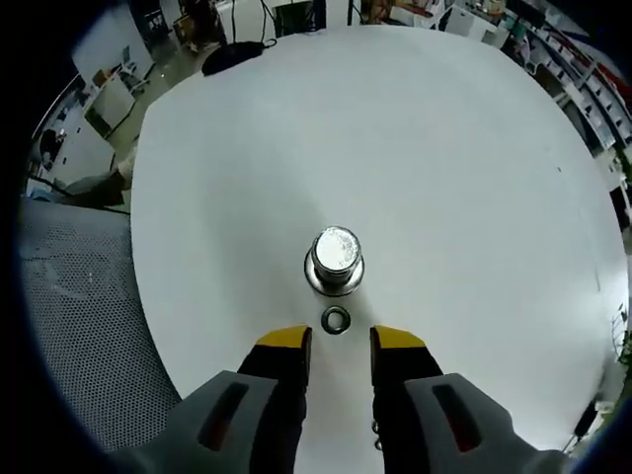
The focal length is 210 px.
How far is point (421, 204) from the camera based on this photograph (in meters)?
0.156

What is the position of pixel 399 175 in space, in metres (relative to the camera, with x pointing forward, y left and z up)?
(0.164, -0.058, 0.052)

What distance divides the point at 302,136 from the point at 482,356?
254 mm

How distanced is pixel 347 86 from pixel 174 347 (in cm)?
32.2

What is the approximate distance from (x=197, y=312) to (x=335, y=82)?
279 millimetres

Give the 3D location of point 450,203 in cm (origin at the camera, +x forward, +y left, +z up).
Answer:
(15.7, -10.3, 2.9)

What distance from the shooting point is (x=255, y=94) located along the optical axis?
20.0 cm

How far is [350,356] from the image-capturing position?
126 millimetres

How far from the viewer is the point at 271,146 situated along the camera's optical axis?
0.568 feet

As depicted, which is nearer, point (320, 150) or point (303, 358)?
point (303, 358)

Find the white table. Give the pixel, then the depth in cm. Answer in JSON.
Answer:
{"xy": [454, 158], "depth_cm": 17.1}

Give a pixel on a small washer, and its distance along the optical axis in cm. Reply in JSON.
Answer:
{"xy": [336, 319], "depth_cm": 13.3}

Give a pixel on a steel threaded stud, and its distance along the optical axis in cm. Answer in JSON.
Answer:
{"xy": [336, 259], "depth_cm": 7.7}

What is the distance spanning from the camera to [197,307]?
13.3 centimetres

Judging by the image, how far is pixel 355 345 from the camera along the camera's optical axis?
0.420ft

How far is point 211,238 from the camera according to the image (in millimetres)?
149

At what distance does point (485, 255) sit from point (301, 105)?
0.231 metres

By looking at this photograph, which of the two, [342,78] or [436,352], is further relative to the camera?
[342,78]

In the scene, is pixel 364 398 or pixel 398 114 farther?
pixel 398 114

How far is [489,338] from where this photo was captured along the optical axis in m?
0.124

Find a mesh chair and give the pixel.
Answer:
(79, 326)
